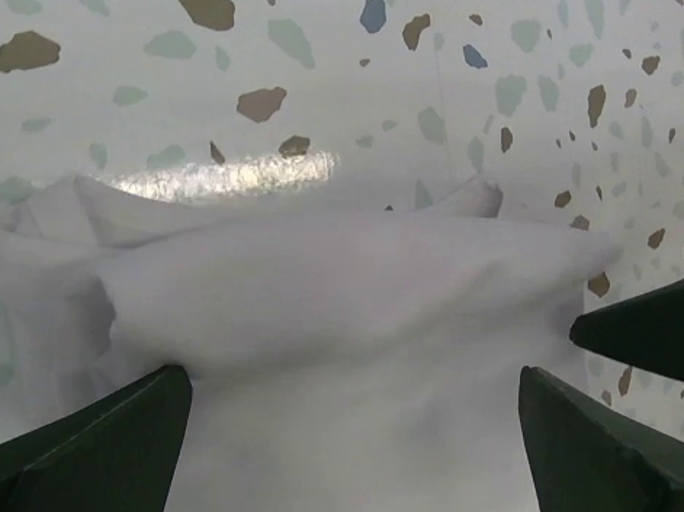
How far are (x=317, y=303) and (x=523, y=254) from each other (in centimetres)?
9.1

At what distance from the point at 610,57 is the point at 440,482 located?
0.252m

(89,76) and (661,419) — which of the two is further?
(661,419)

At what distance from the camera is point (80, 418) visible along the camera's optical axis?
107 mm

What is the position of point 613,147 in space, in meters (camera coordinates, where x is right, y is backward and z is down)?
(0.159, -0.322, -0.064)

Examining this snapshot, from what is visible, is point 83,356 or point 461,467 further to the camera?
point 461,467

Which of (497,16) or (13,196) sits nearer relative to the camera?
(13,196)

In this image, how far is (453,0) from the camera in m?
0.262

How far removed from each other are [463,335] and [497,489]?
77mm

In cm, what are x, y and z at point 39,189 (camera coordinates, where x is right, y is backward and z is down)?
(-9.6, -18.8, -2.1)

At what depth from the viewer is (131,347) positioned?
171 millimetres

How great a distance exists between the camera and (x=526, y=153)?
0.948ft

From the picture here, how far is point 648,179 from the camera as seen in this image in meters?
0.340

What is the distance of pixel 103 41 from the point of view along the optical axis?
7.68 inches

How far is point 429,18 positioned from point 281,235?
5.27 inches

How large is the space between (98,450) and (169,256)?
8.2cm

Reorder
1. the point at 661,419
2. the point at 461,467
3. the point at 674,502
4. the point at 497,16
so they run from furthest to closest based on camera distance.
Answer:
the point at 661,419 > the point at 497,16 > the point at 461,467 > the point at 674,502

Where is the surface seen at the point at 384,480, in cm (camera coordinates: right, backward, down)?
(1.7, -22.8, 9.3)

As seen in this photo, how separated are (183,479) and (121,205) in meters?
0.096

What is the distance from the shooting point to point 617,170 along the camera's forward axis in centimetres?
32.5

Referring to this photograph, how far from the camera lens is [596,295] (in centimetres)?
32.0

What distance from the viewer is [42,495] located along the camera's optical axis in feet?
0.277

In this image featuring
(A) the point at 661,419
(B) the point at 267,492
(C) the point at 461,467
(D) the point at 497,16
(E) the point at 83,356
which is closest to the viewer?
(E) the point at 83,356
